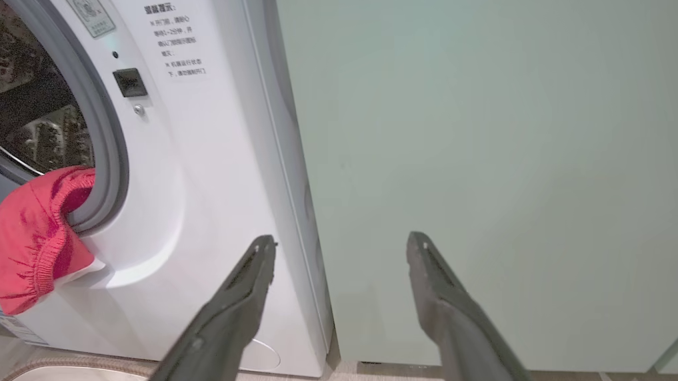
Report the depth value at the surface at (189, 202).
31.3 centimeters
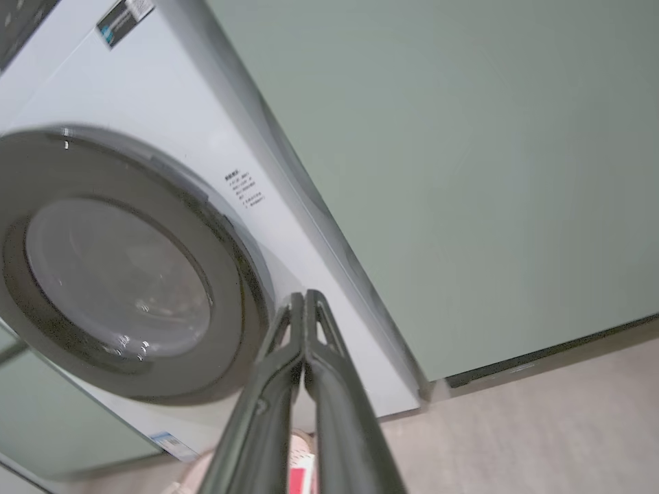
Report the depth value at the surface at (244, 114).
36.4 centimeters
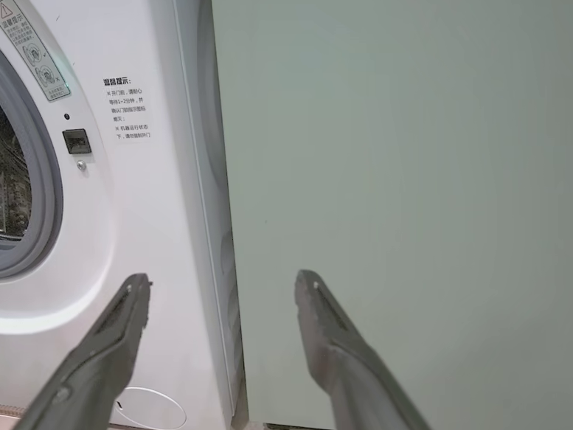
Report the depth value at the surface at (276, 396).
46.1 centimeters
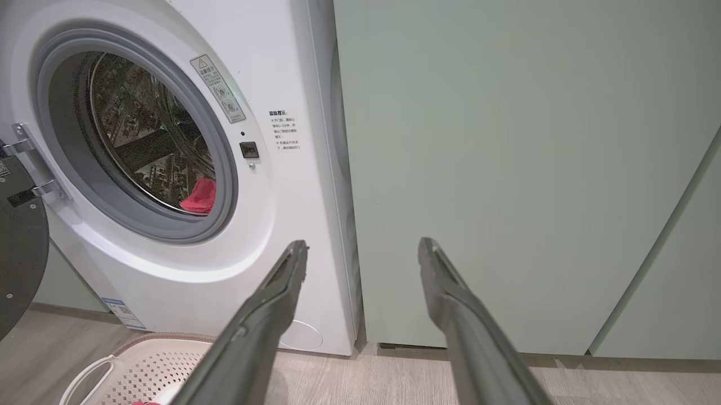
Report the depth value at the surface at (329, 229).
41.1 centimeters
